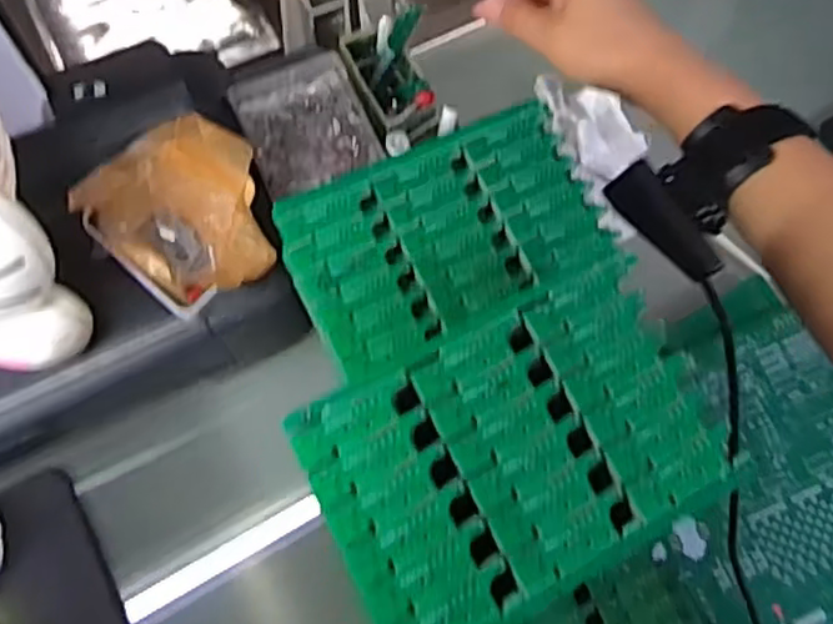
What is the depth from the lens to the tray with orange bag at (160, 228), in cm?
48.7
